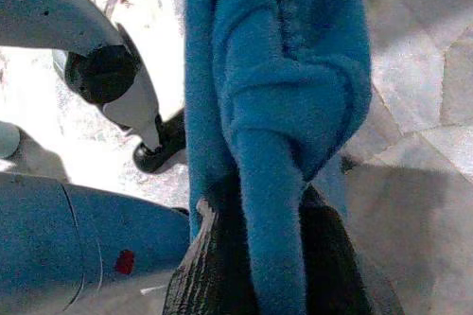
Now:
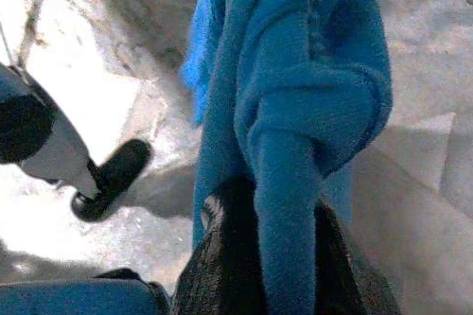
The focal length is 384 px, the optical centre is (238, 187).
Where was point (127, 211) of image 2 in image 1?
[181, 168]
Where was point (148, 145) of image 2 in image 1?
hidden
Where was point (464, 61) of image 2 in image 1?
out of view
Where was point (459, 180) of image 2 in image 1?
out of view
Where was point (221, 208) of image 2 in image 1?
on the gripper
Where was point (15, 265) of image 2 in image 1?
hidden
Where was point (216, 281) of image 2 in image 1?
on the gripper
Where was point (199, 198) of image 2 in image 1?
on the gripper
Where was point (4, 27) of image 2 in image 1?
out of view
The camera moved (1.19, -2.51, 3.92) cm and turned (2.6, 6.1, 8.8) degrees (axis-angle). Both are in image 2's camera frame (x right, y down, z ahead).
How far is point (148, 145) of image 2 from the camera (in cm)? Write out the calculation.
Match in image 1: hidden, so can't triangulate
Depth ≈ 76.5 cm
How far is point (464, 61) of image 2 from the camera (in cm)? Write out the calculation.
Match in image 1: out of view, so can't triangulate
Depth ≈ 76.8 cm
